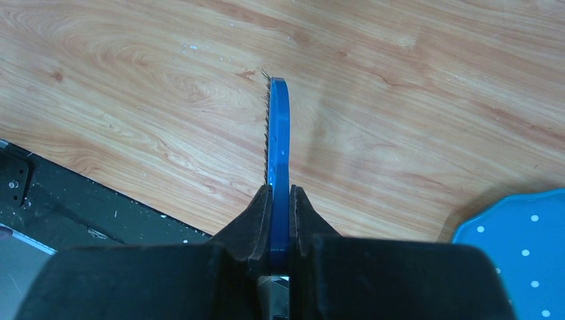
the spot at 124,139 distance to camera - 372 mm
measured depth of the spot at 264,132 - 339 mm
the spot at 316,217 to the spot at 253,114 dist - 255 mm
distance from camera to the spot at 253,114 - 339 mm
deeper of the spot at 482,93 and the spot at 78,236 - The spot at 78,236
the spot at 78,236–the spot at 264,132 distance - 301 mm
